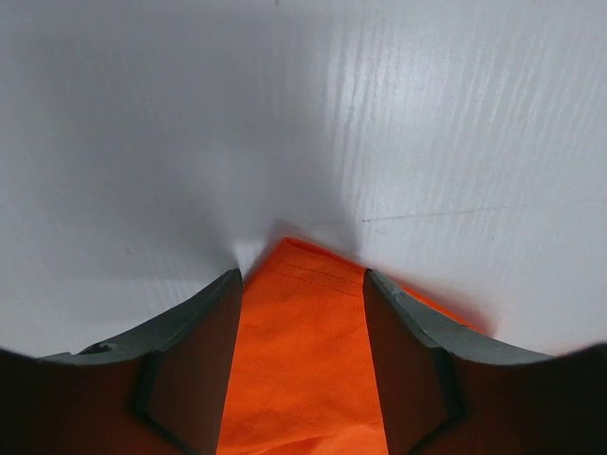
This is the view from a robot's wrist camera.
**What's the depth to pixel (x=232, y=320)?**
12.5 centimeters

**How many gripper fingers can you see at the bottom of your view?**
I can see two gripper fingers.

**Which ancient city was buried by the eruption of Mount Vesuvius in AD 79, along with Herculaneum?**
Pompeii

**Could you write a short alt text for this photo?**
Two dark gripper fingers on either side of the corner of a bright orange fabric lying on a pale surface.

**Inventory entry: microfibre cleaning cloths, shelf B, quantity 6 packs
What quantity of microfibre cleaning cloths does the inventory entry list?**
6 packs

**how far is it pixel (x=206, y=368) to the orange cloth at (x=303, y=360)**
9.7 centimeters

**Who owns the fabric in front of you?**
I can't tell from the photo.

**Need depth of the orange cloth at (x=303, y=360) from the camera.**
18.3 centimeters

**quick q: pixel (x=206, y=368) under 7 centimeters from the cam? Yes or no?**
no

